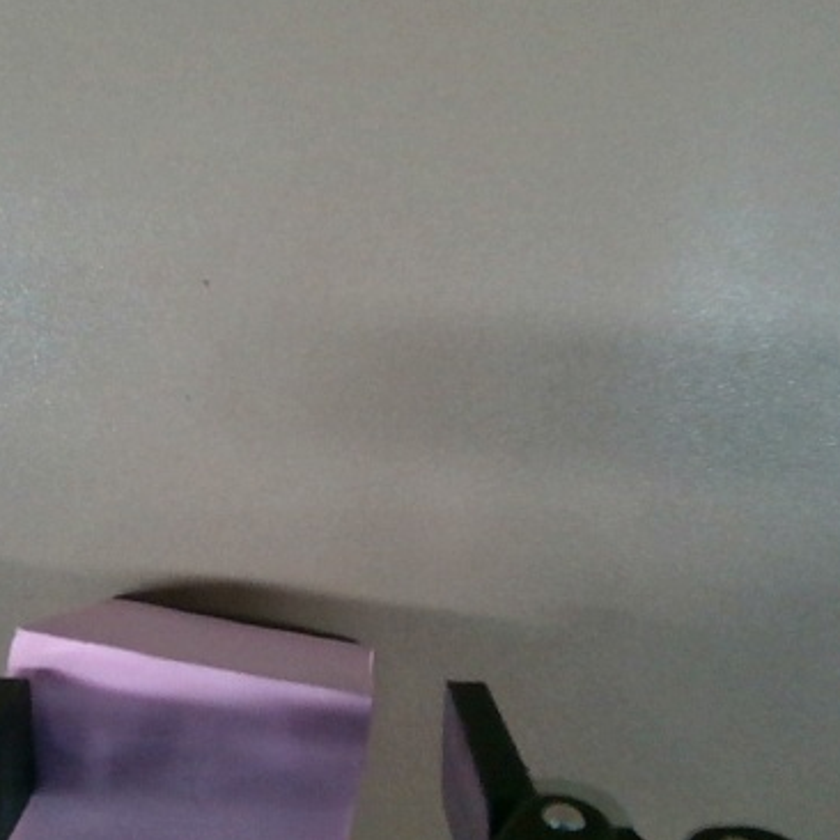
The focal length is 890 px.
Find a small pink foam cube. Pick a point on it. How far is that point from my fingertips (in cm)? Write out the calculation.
Where the fingertips would meet: at (238, 740), depth ≈ 16.4 cm
Small pink foam cube: at (198, 774), depth ≈ 15.2 cm
Forward = object depth − fingertip depth = 15.2 − 16.4 = -1.2 cm
Right of the fingertips ≈ -0.6 cm
Down from the fingertips ≈ 0.1 cm
Total distance = √(forward² + right² + down²) = √((-1.2)² + (-0.6)² + 0.1²) = 1.3 cm
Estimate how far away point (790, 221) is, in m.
0.204
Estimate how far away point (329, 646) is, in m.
0.198
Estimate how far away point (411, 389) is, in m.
0.208
